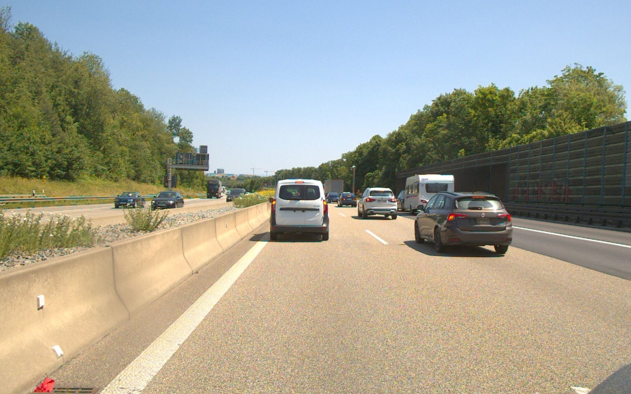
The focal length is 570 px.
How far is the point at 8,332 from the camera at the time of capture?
4.23 metres

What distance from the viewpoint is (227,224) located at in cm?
1522

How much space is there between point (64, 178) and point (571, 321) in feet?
238

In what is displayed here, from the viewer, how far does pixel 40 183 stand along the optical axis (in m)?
57.5

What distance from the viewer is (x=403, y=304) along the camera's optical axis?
24.4ft

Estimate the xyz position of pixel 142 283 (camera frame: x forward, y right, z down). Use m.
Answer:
(7.32, -2.21, 1.06)

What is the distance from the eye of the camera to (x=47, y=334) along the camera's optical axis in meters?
4.74

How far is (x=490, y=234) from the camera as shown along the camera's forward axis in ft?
42.1

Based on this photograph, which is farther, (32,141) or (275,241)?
(32,141)

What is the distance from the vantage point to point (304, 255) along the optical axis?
12.8 m

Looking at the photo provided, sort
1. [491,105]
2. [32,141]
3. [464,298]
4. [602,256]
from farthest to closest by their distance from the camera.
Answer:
[491,105], [32,141], [602,256], [464,298]

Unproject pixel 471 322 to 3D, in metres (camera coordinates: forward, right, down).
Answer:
(6.54, 1.80, 1.38)

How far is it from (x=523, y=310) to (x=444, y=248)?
6.56m

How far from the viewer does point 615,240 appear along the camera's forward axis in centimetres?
1720

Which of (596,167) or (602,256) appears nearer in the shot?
(602,256)

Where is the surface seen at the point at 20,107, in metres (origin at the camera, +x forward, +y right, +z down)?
(65.20, -33.59, -9.75)

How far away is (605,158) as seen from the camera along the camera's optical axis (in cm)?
2957

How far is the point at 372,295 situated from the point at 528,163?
35.0m

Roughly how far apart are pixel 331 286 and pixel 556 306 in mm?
3232

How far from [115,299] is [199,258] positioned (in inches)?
175

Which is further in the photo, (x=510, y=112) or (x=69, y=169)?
(x=69, y=169)

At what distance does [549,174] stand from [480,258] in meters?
26.5

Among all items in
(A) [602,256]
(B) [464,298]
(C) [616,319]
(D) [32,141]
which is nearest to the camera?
(C) [616,319]
